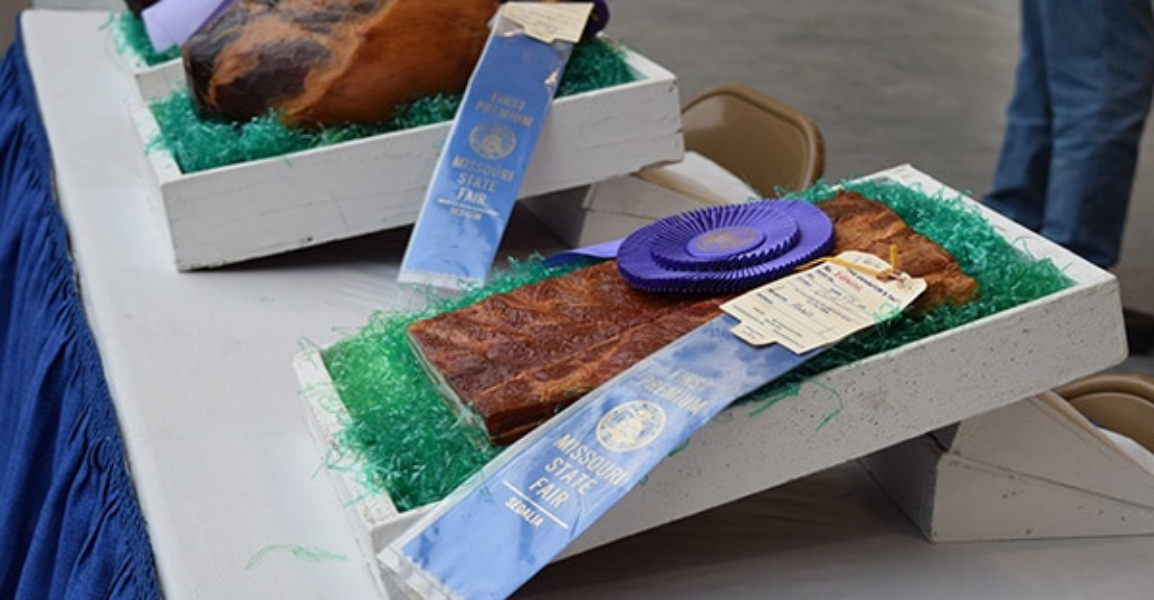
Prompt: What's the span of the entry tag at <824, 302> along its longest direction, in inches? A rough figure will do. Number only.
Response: 5

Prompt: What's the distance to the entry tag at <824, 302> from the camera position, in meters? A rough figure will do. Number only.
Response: 1.54

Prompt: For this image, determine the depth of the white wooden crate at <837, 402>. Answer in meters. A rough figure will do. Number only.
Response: 1.52

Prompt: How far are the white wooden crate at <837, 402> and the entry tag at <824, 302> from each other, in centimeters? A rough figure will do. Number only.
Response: 7

